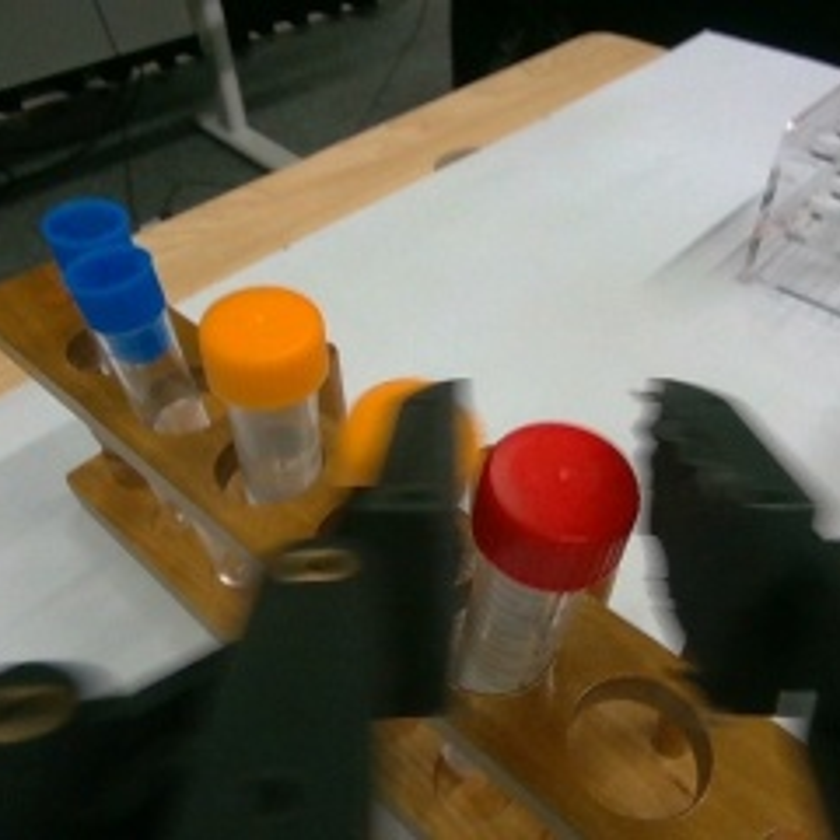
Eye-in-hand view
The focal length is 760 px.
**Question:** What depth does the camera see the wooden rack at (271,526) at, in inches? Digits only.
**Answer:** 5.8

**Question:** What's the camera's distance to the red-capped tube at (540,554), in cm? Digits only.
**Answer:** 8.7

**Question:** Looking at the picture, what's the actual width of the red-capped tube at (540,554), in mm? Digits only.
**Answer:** 16

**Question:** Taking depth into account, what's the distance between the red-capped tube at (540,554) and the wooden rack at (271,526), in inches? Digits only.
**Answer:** 3.1

